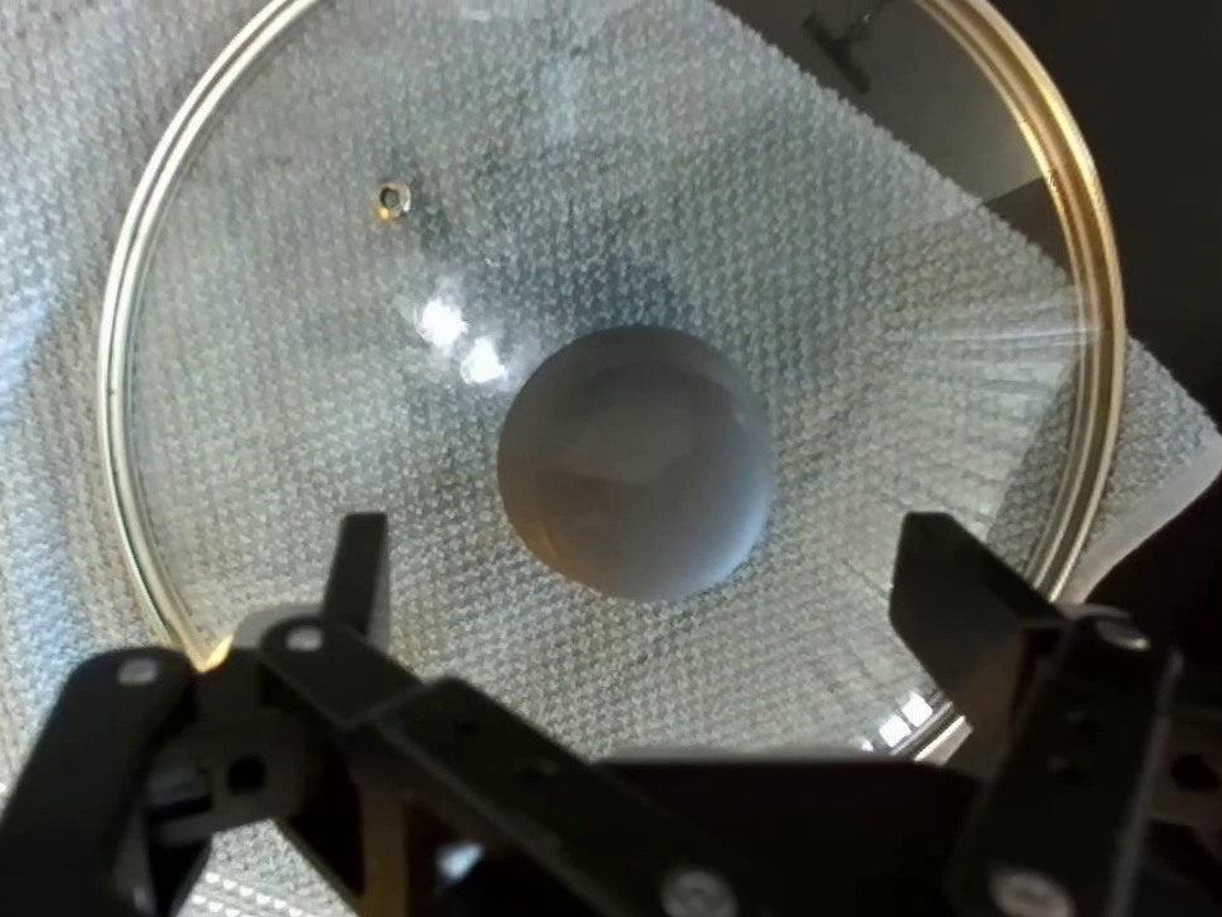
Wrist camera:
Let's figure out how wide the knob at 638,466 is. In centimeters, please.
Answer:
5.9
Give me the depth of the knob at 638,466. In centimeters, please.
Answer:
19.5
